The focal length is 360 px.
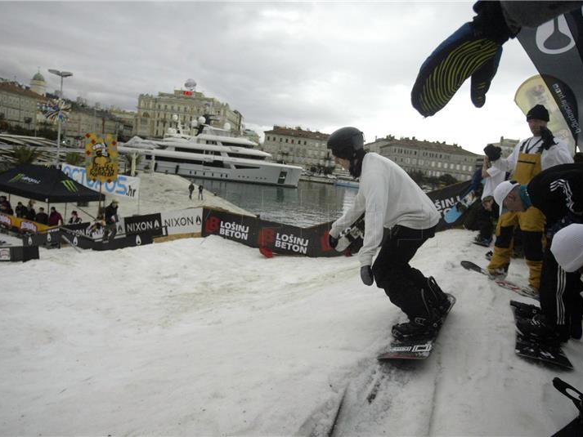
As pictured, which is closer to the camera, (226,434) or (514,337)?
(226,434)

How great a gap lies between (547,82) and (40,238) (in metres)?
12.8

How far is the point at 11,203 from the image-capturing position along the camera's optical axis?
22000 millimetres

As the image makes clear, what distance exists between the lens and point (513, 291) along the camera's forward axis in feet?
13.9

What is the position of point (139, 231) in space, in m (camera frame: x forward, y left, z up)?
(12.39, 5.13, -0.44)

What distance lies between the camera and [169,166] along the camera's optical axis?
5436cm

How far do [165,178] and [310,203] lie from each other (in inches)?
656

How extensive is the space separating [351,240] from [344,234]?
106mm

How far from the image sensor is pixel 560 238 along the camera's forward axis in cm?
208

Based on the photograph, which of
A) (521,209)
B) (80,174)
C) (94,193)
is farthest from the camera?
(80,174)

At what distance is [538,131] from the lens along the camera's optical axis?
4.38m

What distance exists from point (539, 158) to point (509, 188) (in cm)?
100

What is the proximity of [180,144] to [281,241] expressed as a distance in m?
48.2

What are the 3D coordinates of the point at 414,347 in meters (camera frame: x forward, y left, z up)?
(2.90, -0.98, -1.04)

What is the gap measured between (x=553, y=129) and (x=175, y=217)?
10.4 m

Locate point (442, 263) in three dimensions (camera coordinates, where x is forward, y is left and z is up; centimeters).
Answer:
(537, -225, -67)

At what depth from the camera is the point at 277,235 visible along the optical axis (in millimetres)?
10690

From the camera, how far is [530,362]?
9.21 ft

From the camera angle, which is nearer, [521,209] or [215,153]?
[521,209]

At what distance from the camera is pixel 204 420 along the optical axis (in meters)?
2.38

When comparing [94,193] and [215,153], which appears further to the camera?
[215,153]

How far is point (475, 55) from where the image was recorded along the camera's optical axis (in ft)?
8.90

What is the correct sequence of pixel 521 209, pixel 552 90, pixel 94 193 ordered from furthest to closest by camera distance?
pixel 94 193 → pixel 552 90 → pixel 521 209
